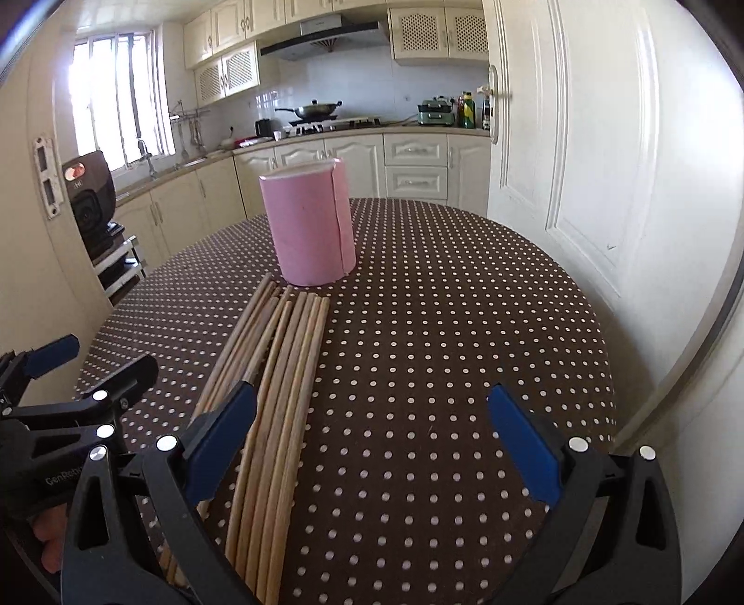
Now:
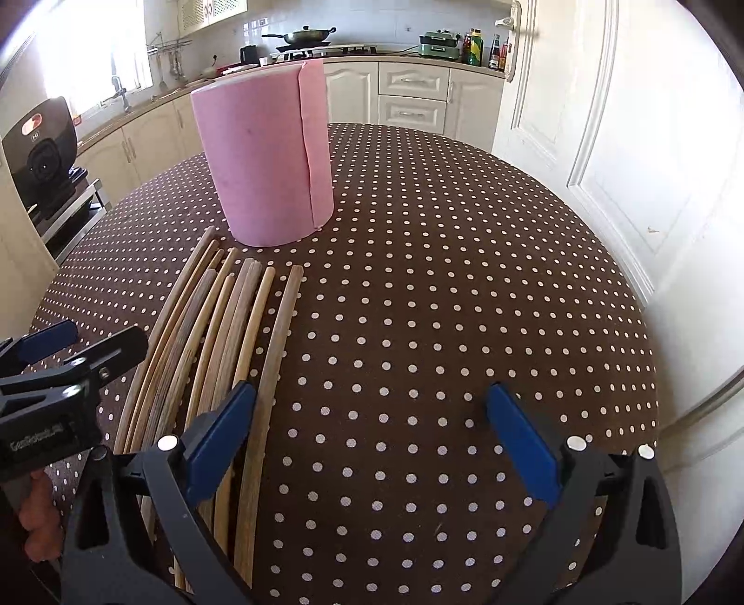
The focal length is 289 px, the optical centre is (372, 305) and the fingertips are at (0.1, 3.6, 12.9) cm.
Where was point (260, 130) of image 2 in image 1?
[310, 207]
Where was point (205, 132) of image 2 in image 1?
[273, 208]
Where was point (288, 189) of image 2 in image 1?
[326, 247]
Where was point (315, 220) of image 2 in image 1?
[344, 268]
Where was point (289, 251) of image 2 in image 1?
[328, 288]
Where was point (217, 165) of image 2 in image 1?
[280, 230]
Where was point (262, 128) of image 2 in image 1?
[311, 206]
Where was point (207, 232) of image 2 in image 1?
[266, 276]
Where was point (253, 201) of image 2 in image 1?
[303, 254]
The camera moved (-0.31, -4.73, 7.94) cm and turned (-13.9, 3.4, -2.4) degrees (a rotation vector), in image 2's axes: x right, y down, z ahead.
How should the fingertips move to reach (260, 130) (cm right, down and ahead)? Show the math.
In image 1: (310, 207)
Lens distortion: too large to triangulate
Estimated depth ≈ 11.8 cm
Right of the camera ≈ -5.6 cm
Down from the camera ≈ -8.8 cm
Offset = (right, down, depth) − fingertips = (-5.6, -8.8, 11.8) − (0.1, 3.6, 12.9) = (-5.7, -12.4, -1.1) cm
Between the fingers? no
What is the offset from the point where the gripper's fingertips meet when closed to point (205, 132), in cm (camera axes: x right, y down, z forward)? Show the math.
In image 1: (273, 208)
Lens distortion: too large to triangulate
Estimated depth ≈ 11.8 cm
Right of the camera ≈ -9.2 cm
Down from the camera ≈ -9.5 cm
Offset = (right, down, depth) − fingertips = (-9.2, -9.5, 11.8) − (0.1, 3.6, 12.9) = (-9.3, -13.1, -1.1) cm
Between the fingers? no
